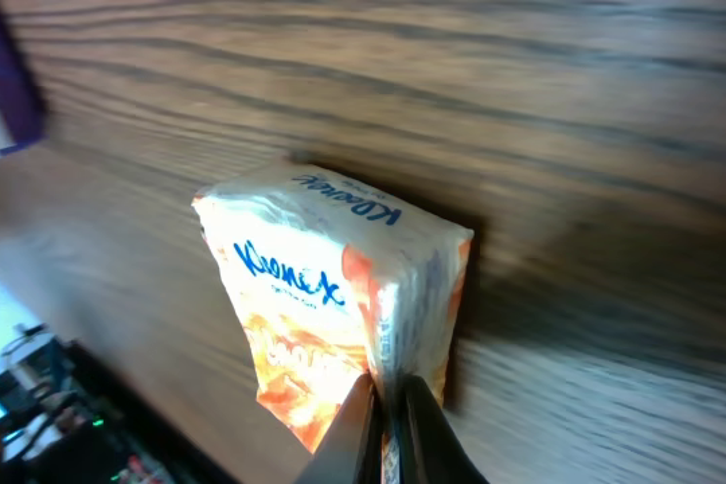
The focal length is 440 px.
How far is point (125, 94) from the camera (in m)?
0.138
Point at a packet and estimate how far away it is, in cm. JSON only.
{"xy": [342, 262], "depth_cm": 7.7}
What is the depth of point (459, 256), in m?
0.083
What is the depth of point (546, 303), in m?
0.082
